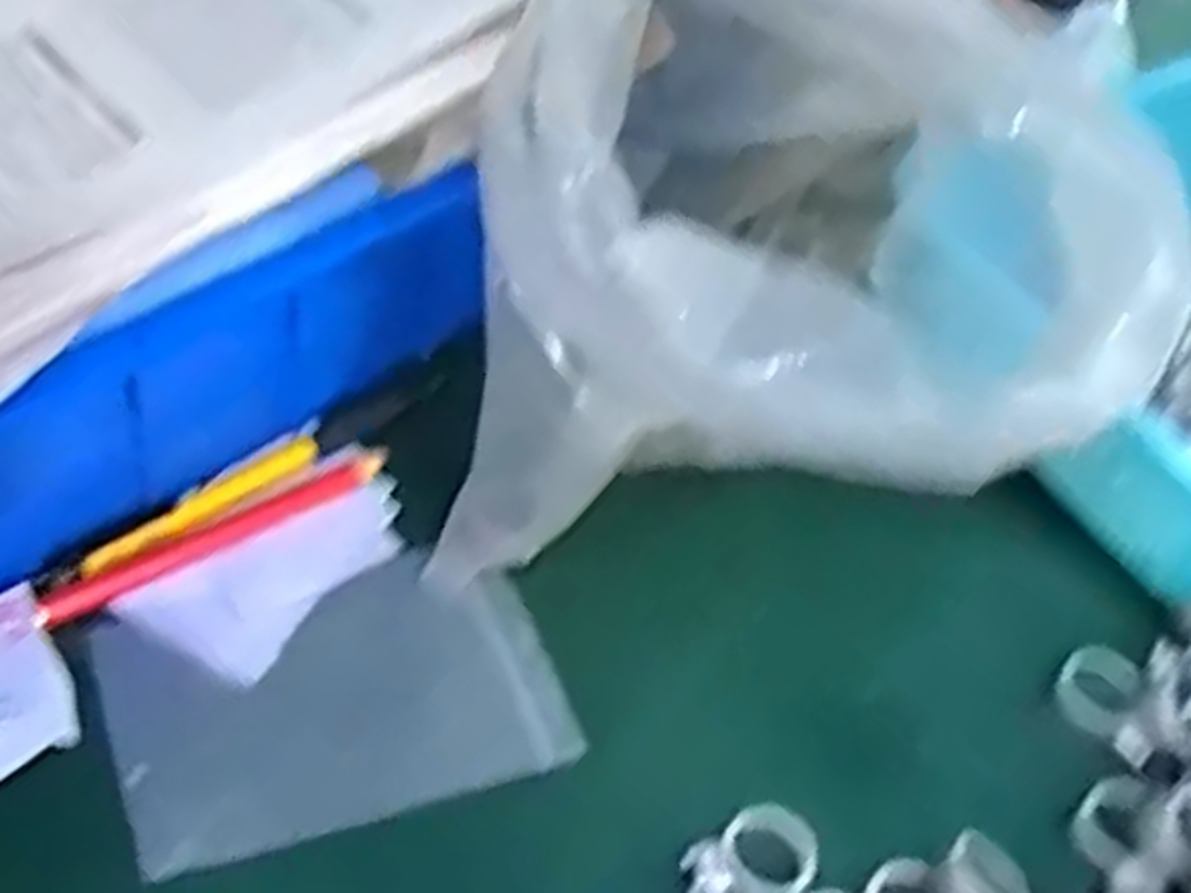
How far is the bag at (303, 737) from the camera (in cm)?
40.1
